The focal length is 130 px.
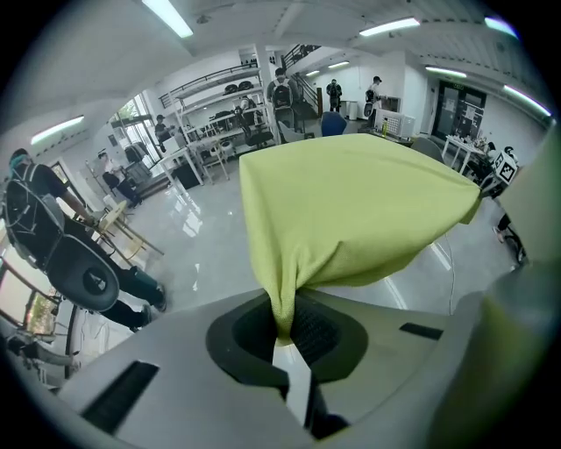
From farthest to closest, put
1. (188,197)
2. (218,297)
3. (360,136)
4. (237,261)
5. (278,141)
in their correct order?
1. (278,141)
2. (188,197)
3. (237,261)
4. (218,297)
5. (360,136)

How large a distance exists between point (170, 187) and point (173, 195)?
0.829 metres

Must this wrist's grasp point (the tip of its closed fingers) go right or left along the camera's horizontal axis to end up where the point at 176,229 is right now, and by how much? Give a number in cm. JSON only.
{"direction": "left", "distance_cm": 165.7}

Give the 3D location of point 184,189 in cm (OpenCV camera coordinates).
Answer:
(-226.8, -76.0, 265.1)

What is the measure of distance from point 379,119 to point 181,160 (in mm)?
4062

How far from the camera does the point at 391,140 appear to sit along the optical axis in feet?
3.438

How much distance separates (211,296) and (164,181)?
13.622 ft

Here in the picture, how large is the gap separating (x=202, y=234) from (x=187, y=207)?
0.966 m

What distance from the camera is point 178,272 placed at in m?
1.257

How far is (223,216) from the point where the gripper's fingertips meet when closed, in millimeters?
1852

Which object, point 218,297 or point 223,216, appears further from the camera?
point 223,216

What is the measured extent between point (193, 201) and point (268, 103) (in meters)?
2.951

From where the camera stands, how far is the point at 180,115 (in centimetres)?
210.3

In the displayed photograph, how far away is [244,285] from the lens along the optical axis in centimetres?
109.5

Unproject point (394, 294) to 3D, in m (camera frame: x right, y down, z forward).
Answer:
(0.904, 0.576, 0.791)

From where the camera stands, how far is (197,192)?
2406 millimetres

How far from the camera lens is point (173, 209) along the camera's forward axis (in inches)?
86.62

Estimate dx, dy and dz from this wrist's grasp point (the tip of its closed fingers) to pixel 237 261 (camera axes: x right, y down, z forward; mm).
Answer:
(-456, 344, 1158)

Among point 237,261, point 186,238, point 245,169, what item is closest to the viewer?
point 245,169

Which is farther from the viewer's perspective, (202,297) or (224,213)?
(224,213)

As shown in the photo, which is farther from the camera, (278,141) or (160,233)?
(278,141)

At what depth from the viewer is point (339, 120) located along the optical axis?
5.986 feet

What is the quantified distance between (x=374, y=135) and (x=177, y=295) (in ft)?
9.445

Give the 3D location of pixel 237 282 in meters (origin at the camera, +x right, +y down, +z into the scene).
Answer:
(-0.398, 0.552, 1.116)

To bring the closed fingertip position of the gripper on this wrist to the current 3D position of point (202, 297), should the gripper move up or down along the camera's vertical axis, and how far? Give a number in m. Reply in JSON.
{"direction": "down", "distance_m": 0.661}

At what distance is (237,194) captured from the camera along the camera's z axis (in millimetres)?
2064

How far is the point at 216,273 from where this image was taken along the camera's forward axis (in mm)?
1208
